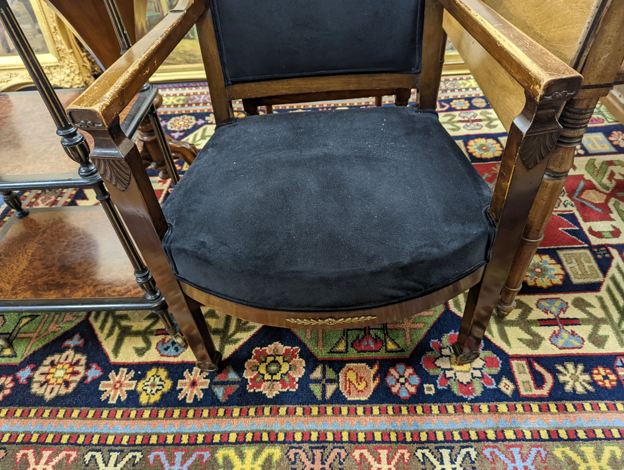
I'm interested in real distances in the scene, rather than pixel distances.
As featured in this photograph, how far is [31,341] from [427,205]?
3.72 ft

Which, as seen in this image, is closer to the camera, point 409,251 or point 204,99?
point 409,251

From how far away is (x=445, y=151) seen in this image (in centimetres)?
81

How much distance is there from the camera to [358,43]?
937mm

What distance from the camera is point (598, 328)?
105cm

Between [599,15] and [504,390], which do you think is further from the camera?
[504,390]

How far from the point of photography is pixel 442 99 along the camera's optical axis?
1974 millimetres

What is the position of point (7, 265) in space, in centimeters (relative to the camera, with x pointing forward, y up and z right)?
(115, -8, -85)

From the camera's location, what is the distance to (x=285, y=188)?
745mm

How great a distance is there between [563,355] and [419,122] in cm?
67

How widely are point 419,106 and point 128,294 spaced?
853mm

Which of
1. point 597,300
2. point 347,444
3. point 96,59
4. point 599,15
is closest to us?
point 599,15

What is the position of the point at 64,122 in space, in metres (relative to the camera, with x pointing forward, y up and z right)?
(0.74, 0.20, -0.45)

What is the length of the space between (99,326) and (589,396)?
1255 mm

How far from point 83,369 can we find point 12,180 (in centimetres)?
51

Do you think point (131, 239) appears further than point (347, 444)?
Yes

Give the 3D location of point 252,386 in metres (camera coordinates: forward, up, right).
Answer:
(1.00, -0.37, -0.14)

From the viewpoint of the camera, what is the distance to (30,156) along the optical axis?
0.98 meters

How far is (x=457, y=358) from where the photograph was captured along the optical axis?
39.1 inches

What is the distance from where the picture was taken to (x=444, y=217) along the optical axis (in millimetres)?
683

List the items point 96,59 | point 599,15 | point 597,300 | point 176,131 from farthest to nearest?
point 176,131
point 96,59
point 597,300
point 599,15

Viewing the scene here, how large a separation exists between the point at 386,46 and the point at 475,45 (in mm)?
328

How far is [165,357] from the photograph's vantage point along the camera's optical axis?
1080mm
